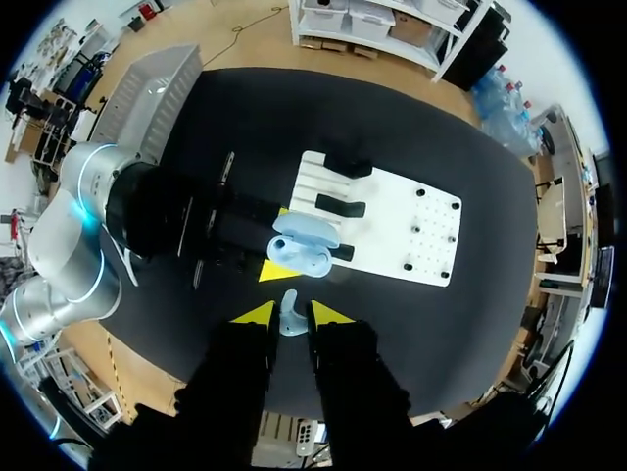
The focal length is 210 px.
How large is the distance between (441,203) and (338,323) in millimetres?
311

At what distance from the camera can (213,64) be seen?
1143mm

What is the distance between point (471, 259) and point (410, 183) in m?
0.20

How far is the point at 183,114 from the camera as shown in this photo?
32.0cm

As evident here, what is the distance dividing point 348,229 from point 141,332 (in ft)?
1.51

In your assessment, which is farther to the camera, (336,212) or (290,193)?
(290,193)

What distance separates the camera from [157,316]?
0.991ft

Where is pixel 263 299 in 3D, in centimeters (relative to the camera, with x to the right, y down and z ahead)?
(-5.8, 10.8, 30.0)

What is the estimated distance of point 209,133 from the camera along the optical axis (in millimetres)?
315

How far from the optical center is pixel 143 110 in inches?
13.28

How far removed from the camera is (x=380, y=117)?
1.014 feet

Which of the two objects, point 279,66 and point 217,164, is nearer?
point 217,164

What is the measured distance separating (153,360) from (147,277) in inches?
7.94

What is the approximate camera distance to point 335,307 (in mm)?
296

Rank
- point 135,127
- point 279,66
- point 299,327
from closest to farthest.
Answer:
point 299,327 < point 135,127 < point 279,66

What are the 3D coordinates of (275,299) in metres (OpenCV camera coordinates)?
(-0.038, 0.107, 0.300)

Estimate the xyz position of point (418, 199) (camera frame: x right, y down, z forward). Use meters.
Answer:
(0.190, -0.047, 0.294)

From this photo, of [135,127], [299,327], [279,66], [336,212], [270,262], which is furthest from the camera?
[279,66]

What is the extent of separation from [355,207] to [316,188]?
6.5 centimetres

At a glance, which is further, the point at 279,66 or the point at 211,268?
the point at 279,66

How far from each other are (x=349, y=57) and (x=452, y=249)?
1.54 metres

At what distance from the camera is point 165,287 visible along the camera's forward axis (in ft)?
1.00

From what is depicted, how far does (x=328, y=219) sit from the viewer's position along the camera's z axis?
11.69 inches
